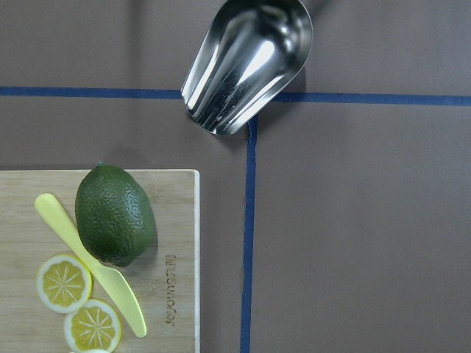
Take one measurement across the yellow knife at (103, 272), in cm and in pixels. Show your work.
Actual size ≈ 16.8 cm
Edges: (41, 195), (145, 325)
Apparent size = √((145 - 41)² + (325 - 195)²) = 166 px
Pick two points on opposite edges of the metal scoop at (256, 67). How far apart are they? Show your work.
Actual size ≈ 9.4 cm
Edges: (202, 41), (288, 83)
Apparent size = √((288 - 202)² + (83 - 41)²) = 96 px
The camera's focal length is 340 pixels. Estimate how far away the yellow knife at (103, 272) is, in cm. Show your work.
Depth = focal length · actual size / apparent size = 340 · 16.8 / 166 = 34.4 cm
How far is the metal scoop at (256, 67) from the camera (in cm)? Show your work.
Depth = focal length · actual size / apparent size = 340 · 9.4 / 96 = 33.3 cm
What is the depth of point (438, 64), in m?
0.352
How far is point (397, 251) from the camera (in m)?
0.349
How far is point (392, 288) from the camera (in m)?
0.348
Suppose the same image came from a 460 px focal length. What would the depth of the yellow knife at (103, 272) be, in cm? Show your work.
Depth = focal length · actual size / apparent size = 460 · 16.8 / 166 = 46.6 cm
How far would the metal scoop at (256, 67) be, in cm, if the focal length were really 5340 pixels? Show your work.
Depth = focal length · actual size / apparent size = 5340 · 9.4 / 96 = 522.9 cm
